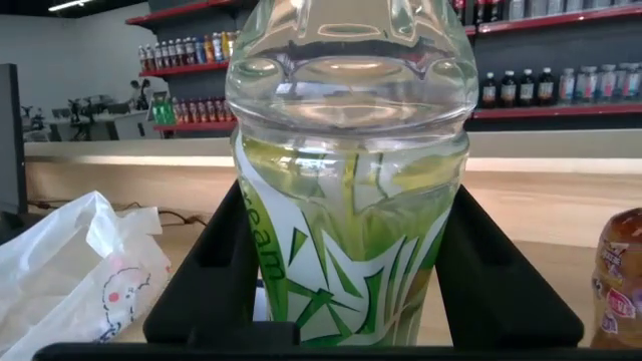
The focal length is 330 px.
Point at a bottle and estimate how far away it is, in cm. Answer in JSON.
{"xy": [527, 81], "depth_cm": 152.6}
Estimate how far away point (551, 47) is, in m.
1.558
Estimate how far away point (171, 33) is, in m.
2.220
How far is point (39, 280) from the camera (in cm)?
46.6
